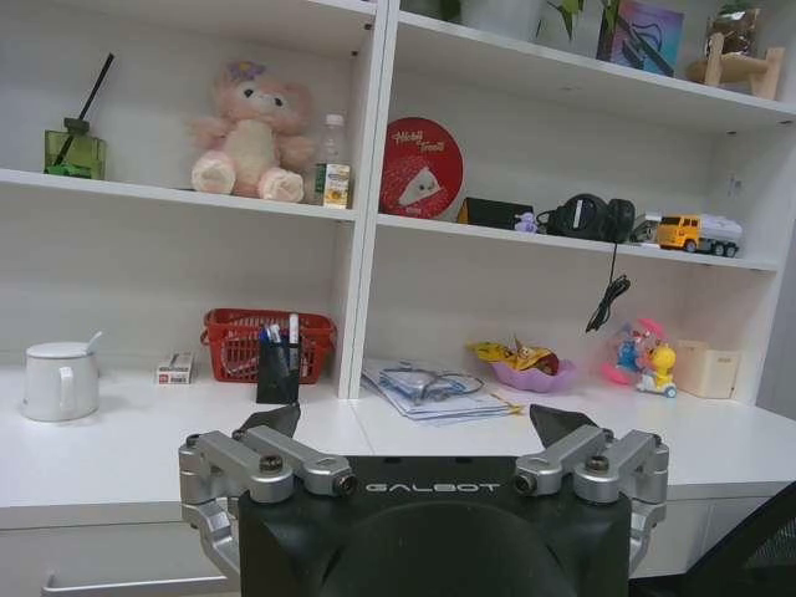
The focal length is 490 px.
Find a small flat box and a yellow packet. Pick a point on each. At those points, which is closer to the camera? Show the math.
Small flat box: at (175, 367), depth: about 89.7 cm
Yellow packet: at (527, 361), depth: about 107.5 cm
Compare the depths: 89.7 < 107.5
Answer: small flat box
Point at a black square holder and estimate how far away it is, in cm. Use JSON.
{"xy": [277, 370], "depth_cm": 82.4}
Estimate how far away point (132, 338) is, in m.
1.013
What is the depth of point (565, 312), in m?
1.261
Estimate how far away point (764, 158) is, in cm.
116.3
